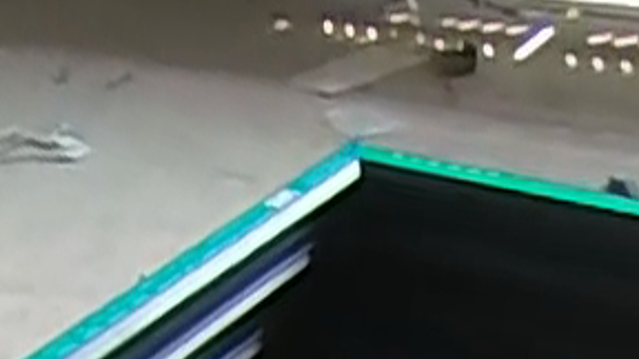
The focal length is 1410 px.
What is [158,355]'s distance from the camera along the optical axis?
1167 mm

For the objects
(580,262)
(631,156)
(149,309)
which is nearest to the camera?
(149,309)

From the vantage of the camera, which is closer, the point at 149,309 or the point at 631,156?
the point at 149,309

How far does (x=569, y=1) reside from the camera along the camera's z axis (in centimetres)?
240.4

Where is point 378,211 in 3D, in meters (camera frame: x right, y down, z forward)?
(0.052, 0.029, 1.273)

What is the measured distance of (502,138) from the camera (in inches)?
82.09

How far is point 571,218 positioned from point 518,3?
1.332 m

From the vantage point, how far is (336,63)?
7.639 ft

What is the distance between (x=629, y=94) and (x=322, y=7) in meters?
0.582

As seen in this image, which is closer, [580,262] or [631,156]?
[580,262]

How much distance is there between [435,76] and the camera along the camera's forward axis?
2.209 metres

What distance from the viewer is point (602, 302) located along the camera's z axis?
1217 mm

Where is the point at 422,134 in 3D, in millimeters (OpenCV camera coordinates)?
(160, -70, 2233)

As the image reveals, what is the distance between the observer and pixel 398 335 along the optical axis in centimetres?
139.0

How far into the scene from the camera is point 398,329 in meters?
1.383

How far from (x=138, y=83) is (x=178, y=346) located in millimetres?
1115

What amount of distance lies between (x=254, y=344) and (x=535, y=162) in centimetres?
89.2

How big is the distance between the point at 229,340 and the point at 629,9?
1.311 metres

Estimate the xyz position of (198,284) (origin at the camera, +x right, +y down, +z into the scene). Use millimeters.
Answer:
(-98, 85, 1141)

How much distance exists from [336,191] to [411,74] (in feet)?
3.321

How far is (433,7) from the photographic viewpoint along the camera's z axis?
8.058 feet

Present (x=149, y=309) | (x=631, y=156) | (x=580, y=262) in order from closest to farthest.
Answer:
(x=149, y=309) → (x=580, y=262) → (x=631, y=156)
